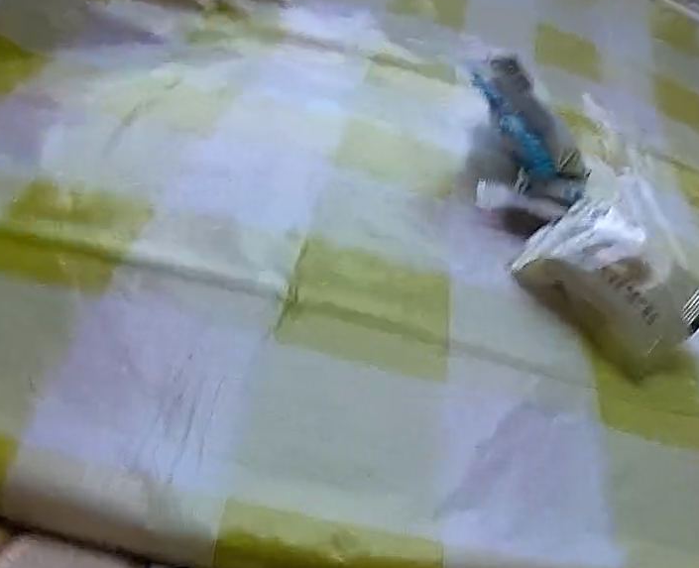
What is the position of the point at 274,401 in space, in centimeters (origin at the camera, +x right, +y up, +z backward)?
(-2.1, -3.2, -16.6)

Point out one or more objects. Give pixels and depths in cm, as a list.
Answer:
- white packet (616,287): 22.0 cm
- blue-and-grey packet (526,136): 27.4 cm
- yellow-checked table (19,225): 19.7 cm

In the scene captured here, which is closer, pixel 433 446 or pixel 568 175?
pixel 433 446

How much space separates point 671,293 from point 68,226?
0.229m

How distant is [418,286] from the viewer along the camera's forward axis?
0.219m

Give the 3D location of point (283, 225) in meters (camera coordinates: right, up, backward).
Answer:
(-0.025, 0.022, -0.228)

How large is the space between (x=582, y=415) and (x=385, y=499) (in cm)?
8.1

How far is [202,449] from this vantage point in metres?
0.149

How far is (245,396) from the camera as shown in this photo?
0.165m

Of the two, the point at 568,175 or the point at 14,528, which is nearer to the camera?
the point at 14,528

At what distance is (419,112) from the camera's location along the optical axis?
33.8 cm

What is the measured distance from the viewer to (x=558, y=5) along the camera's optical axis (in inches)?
18.38

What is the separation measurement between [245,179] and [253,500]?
0.142m

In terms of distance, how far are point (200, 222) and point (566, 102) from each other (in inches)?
11.56

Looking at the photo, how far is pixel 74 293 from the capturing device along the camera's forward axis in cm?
17.9

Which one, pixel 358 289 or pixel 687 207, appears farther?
pixel 687 207

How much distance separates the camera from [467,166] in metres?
0.303

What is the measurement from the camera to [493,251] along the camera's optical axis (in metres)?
0.249
